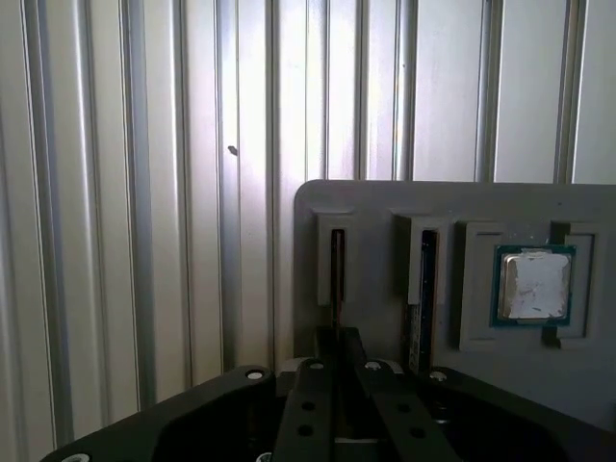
Input: What depth does the camera see the spot at pixel (387, 20) at? Reply in plain English.
Output: The spot at pixel (387, 20) sits 6.6 inches from the camera.
Input: How far from the camera would you say the processor chip at (534, 283) is? Reply in plain English.
Output: In camera coordinates, the processor chip at (534, 283) has a depth of 6.4 inches.
Input: Of the grey holder at (385, 206) and the spot at pixel (449, 420), which sits deeper in the scene? Reply in plain English.
Output: When the grey holder at (385, 206) and the spot at pixel (449, 420) are compared by camera distance, the farther is the grey holder at (385, 206).
Input: Give me the depth of the spot at pixel (260, 248). Reply in plain English.
Output: The distance from the camera to the spot at pixel (260, 248) comes out to 6.8 inches.
Input: What's the camera depth reading for the spot at pixel (416, 317)? Reply in plain English.
Output: The picture puts the spot at pixel (416, 317) at a depth of 6.7 inches.
Input: Estimate the real-world distance between the spot at pixel (344, 281) and the processor chip at (534, 283). Reply in plain English.
Output: The direct distance between the spot at pixel (344, 281) and the processor chip at (534, 283) works out to 3.2 inches.
Input: From the camera, how far is the spot at pixel (56, 22)? Reply in plain English.
Output: As far as I can tell, the spot at pixel (56, 22) is 6.3 inches from the camera.
